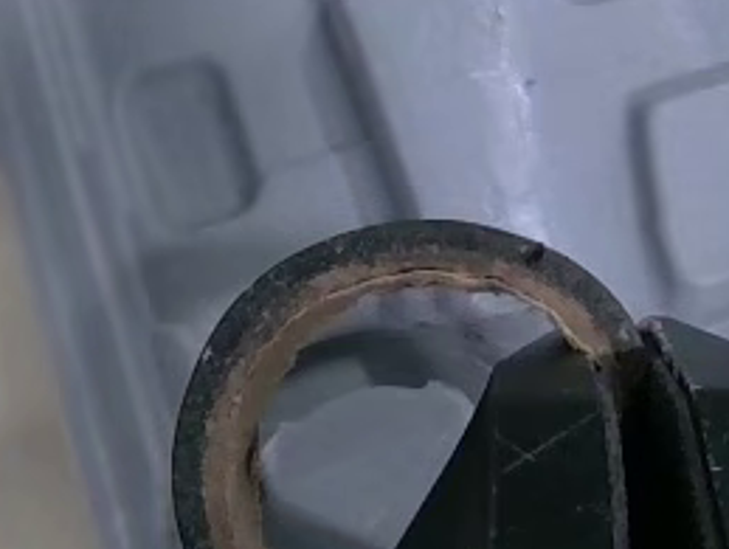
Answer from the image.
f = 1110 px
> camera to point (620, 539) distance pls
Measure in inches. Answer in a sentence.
Relative to the camera, point (620, 539) sits at a depth of 2.6 in.
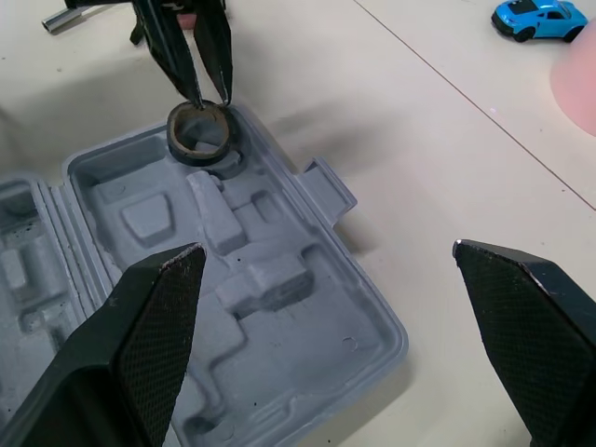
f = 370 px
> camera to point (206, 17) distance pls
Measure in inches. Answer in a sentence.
Relative to the camera, point (206, 17) sits at a depth of 8.0 in.
